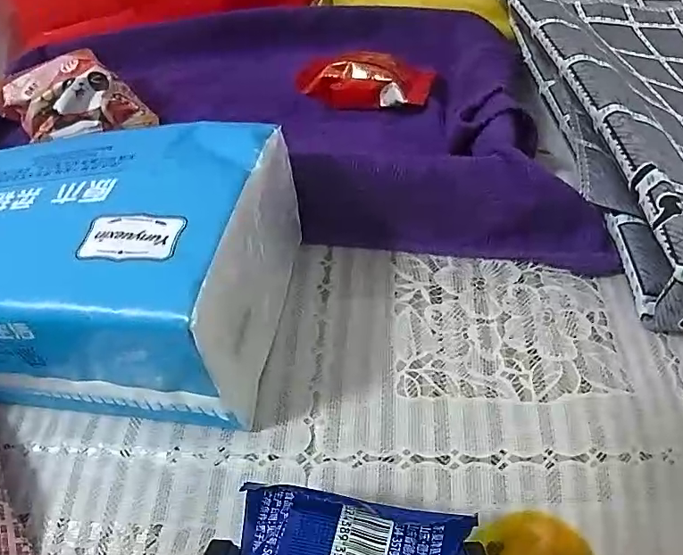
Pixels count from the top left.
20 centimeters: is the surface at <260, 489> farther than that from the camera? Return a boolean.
False
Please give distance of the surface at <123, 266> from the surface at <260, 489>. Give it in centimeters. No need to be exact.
Estimated: 6 centimeters.
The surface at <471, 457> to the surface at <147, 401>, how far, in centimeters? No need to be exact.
Just about 9 centimeters.
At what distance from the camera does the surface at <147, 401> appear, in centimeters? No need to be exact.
The depth is 15 centimeters.
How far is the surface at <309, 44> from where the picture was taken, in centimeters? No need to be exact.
35 centimeters.
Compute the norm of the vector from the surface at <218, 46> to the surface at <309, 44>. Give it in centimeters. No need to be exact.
Close to 6 centimeters.
